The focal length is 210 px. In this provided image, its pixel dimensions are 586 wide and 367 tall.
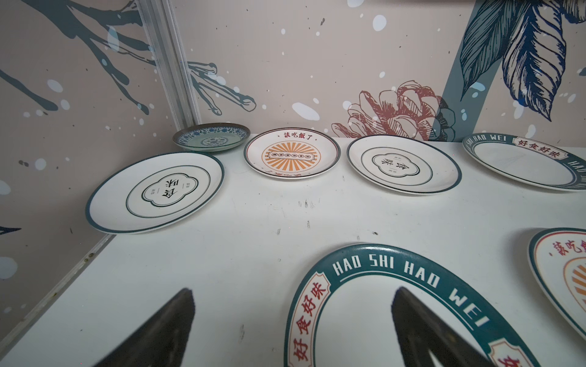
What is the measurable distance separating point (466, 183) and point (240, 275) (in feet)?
1.210

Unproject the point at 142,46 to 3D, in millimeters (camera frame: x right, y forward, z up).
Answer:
(-266, 365, 221)

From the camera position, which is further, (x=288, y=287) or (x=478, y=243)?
(x=478, y=243)

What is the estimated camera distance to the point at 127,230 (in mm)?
246

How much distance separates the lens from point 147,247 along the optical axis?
24.3 centimetres

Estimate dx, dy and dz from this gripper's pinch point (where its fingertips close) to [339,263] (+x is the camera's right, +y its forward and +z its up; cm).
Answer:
(5.0, 11.7, -3.0)

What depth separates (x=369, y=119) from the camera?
0.460 meters

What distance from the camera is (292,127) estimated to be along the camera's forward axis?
0.463m

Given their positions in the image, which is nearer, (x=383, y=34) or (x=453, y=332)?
(x=453, y=332)

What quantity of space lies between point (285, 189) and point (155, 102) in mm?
310

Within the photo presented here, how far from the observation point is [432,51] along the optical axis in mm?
387

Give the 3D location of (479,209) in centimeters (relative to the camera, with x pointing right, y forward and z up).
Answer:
(26.5, 29.0, -4.0)

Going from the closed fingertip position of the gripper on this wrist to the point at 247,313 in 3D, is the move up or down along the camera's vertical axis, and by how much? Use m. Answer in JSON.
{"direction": "down", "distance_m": 0.064}

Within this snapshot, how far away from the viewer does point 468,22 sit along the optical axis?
1.180ft

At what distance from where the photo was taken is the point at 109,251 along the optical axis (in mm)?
238

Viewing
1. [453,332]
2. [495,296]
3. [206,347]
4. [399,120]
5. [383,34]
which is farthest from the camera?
[399,120]

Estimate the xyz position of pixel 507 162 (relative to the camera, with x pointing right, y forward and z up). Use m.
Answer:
(0.404, 0.384, 0.029)

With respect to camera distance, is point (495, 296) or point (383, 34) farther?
point (383, 34)

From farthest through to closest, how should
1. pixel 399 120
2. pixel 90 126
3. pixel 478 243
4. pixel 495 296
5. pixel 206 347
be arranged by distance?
pixel 399 120
pixel 90 126
pixel 478 243
pixel 495 296
pixel 206 347

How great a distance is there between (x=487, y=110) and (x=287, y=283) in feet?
1.713

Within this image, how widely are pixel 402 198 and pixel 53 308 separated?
1.358ft

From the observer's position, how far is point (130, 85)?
1.137 feet

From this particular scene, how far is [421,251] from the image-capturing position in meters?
0.238

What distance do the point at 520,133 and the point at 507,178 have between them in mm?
186

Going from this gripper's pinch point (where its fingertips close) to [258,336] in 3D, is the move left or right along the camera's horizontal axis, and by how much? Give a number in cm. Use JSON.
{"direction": "left", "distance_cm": 2.8}

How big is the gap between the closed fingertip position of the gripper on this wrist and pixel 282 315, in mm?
113

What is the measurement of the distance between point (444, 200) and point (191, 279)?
349 millimetres
